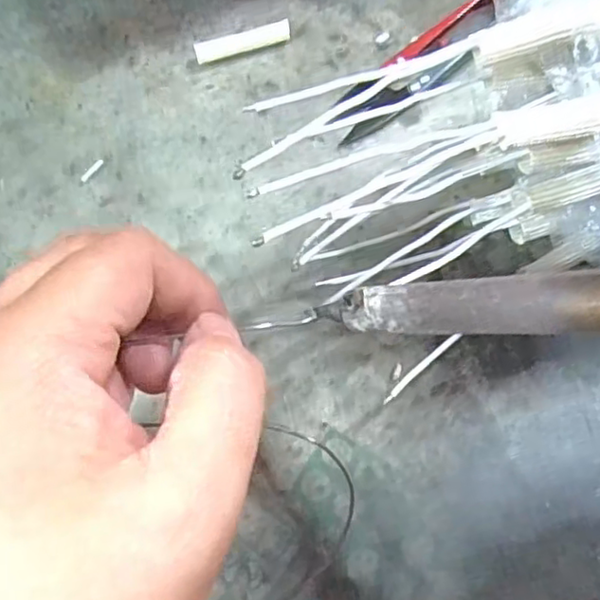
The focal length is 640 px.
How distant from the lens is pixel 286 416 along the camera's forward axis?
219mm

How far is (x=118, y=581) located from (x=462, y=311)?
0.09 meters

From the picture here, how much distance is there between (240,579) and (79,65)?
21.3 centimetres

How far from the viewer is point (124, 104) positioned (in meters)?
0.27

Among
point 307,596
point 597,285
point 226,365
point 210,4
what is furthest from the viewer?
point 210,4

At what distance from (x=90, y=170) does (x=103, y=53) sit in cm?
5.8

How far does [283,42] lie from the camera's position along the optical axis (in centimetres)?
27.4

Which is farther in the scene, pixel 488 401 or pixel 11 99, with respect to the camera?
pixel 11 99

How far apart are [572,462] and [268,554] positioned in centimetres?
10.5

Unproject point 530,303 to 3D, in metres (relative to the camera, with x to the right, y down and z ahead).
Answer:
(0.045, 0.001, 0.126)

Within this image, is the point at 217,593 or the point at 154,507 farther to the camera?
the point at 217,593

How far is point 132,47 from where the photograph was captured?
0.28 meters

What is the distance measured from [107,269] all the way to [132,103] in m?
0.15

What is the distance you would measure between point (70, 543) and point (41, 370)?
33 mm

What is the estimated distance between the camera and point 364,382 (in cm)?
22.4

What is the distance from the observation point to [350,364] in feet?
0.74

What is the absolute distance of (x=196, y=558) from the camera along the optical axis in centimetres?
12.3

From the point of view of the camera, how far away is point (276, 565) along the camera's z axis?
0.20 m

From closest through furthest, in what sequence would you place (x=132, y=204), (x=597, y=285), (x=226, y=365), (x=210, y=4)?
(x=597, y=285) < (x=226, y=365) < (x=132, y=204) < (x=210, y=4)

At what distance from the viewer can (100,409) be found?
13.1 centimetres

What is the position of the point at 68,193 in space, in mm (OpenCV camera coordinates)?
(-91, -42, 251)

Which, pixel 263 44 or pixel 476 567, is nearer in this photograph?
pixel 476 567

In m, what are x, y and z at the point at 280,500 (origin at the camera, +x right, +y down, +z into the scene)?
(-0.007, 0.066, 0.211)
